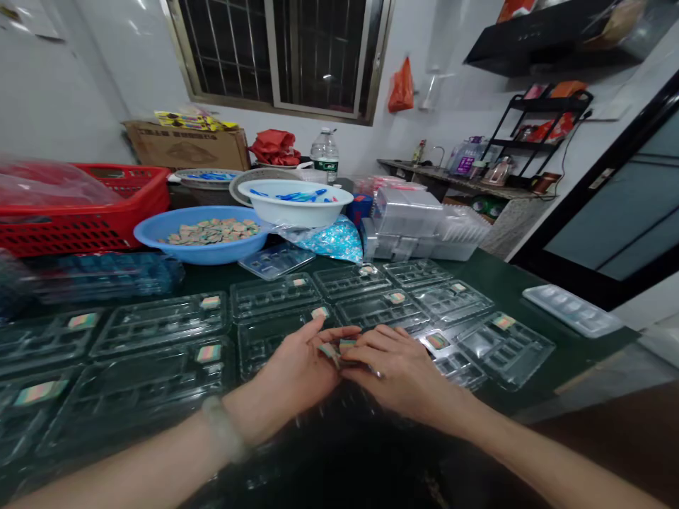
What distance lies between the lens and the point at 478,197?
157.7 cm

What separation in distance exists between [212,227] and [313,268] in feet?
1.07

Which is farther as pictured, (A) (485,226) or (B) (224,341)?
(A) (485,226)

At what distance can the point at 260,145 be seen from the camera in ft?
3.86

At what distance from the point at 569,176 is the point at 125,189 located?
2.12 metres

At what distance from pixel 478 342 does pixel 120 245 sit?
0.78 metres

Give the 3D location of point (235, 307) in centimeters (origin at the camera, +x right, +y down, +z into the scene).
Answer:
(-17.7, 12.1, 41.1)

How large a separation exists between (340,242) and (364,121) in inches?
82.98

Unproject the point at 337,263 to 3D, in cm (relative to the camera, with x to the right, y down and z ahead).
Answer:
(-0.1, 3.0, 56.8)

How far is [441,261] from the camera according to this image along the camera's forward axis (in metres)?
0.61

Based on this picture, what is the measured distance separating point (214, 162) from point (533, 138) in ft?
6.13

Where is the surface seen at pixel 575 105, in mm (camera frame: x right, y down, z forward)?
(1285, -1087, 1059)

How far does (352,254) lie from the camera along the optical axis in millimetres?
575

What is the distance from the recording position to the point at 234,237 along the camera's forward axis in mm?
586

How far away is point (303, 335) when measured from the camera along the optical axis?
0.24 m

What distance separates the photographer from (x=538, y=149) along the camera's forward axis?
1.28 meters

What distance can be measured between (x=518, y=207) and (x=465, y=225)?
118.5 centimetres

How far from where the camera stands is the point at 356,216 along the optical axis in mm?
704

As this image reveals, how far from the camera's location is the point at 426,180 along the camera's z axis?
170.7 centimetres
